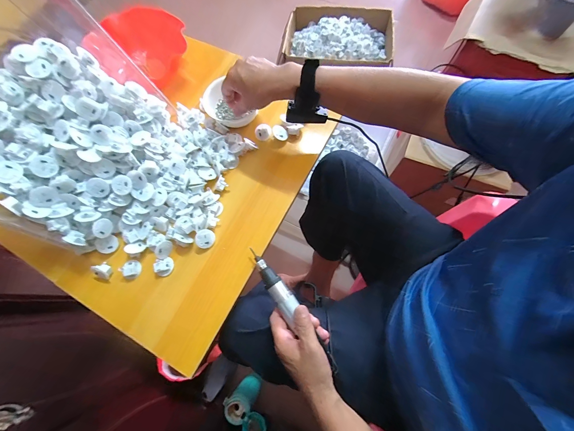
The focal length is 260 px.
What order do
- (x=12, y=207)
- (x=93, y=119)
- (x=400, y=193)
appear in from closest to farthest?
(x=12, y=207)
(x=93, y=119)
(x=400, y=193)

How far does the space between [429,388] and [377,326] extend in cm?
19.1

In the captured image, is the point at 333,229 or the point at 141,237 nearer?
the point at 141,237

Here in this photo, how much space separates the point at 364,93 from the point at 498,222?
235 millimetres

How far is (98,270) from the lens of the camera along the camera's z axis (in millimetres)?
429

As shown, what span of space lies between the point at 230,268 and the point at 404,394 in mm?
312

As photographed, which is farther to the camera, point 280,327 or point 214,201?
point 214,201

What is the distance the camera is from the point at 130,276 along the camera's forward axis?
1.432 feet

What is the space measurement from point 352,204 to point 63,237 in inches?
20.45

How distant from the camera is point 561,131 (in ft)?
0.711

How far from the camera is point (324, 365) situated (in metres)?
0.353

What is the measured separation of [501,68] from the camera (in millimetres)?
656

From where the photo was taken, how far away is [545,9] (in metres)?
0.642

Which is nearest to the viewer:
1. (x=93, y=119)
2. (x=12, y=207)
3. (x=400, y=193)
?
(x=12, y=207)

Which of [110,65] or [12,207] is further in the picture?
[110,65]

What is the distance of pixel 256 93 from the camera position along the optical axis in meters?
0.416

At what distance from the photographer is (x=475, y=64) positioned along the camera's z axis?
682 mm

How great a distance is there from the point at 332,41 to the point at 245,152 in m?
0.826

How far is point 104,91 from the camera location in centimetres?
42.7

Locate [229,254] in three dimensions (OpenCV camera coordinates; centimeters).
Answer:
(-10.1, 6.8, 45.3)

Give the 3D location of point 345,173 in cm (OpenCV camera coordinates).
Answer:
(12.6, -8.9, 54.9)

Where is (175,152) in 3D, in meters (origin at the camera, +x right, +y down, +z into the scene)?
(-0.208, -0.118, 0.481)

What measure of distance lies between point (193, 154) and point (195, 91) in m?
0.196
